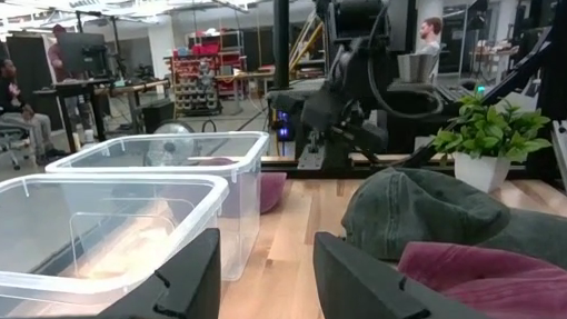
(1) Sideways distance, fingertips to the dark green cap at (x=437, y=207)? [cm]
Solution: Something like 23.3cm to the right.
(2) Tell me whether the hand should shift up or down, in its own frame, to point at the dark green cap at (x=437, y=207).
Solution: Shift down.
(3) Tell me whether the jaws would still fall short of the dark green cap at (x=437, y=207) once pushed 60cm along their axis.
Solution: No
